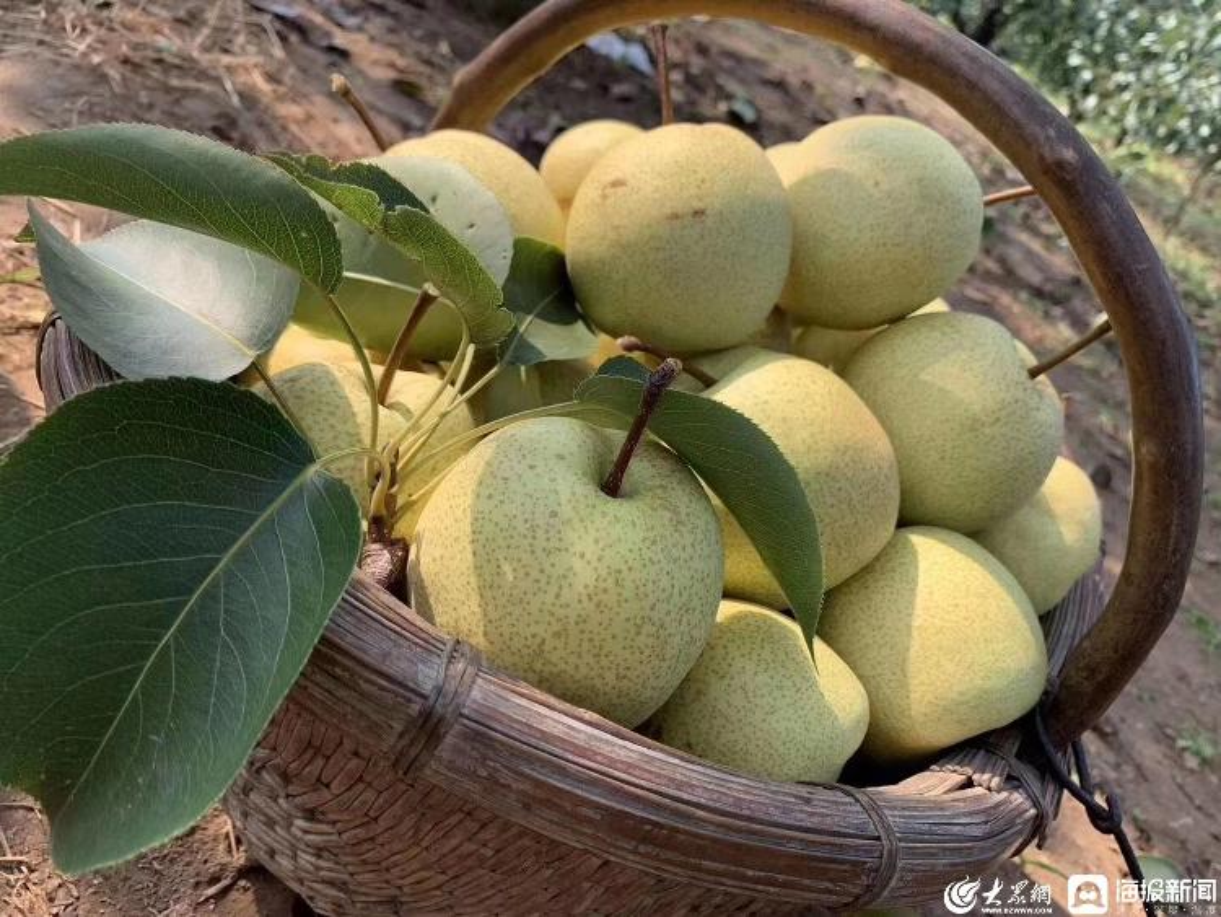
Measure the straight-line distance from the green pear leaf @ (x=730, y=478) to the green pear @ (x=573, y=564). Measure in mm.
51
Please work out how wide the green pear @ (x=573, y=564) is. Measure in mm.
80
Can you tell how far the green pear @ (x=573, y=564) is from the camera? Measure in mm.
369
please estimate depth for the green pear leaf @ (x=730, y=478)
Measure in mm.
389
